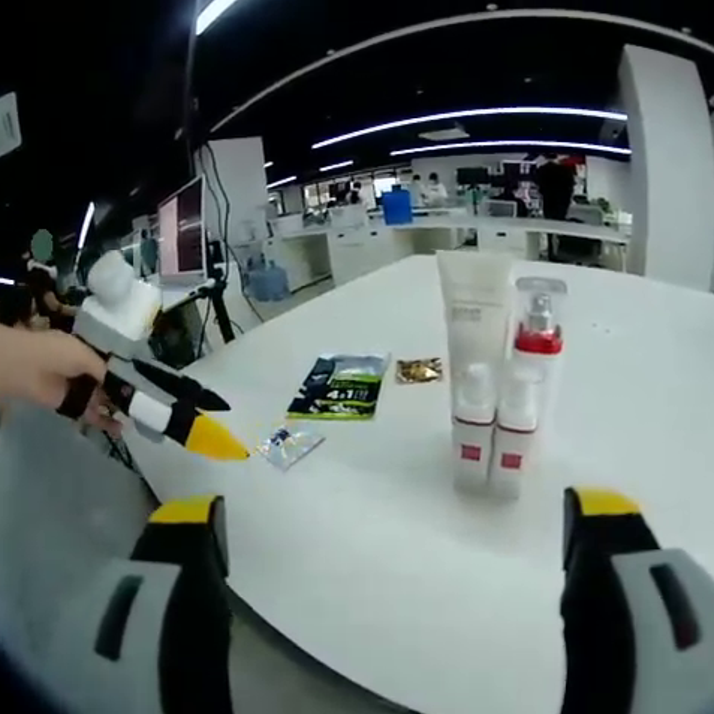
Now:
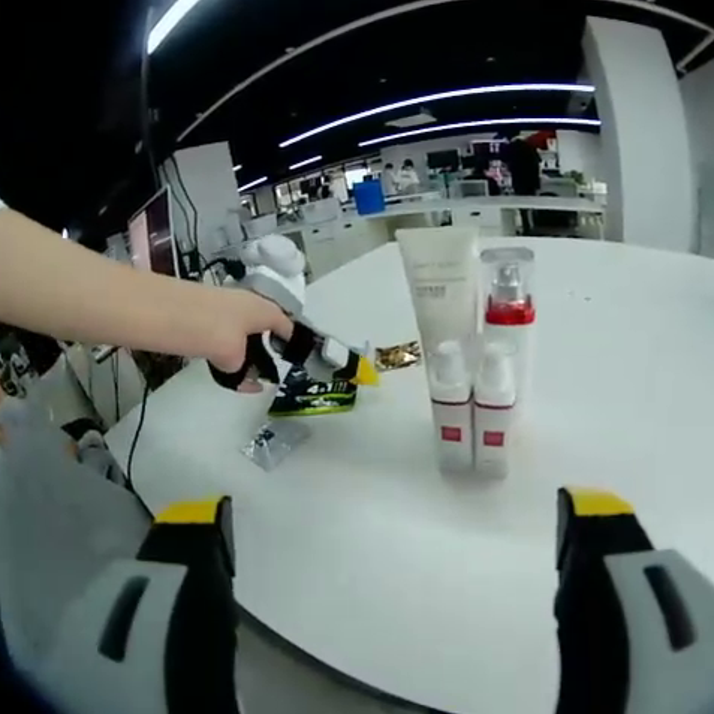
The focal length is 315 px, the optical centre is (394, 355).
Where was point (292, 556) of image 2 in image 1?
[301, 557]
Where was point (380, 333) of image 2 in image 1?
[402, 345]
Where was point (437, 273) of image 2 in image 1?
[474, 296]
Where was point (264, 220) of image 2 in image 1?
[290, 219]
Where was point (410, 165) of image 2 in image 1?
[436, 178]
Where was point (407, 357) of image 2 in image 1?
[429, 372]
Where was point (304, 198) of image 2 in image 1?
[332, 201]
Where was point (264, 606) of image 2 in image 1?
[268, 604]
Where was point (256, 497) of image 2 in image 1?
[268, 496]
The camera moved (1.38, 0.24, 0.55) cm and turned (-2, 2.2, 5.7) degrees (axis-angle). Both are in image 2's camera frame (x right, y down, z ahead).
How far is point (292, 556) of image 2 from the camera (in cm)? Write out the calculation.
In image 1: (301, 557)
Lens distortion: too large to triangulate
Estimated depth: about 19.7 cm
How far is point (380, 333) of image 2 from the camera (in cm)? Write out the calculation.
In image 1: (402, 345)
Lens distortion: small
With the camera's turn undone = (402, 345) rotated by (2, -2.2, -5.7) degrees = (388, 334)
Shift in x = 388 - 380 = 8 px, too small to triangulate
Estimated depth: about 50.0 cm
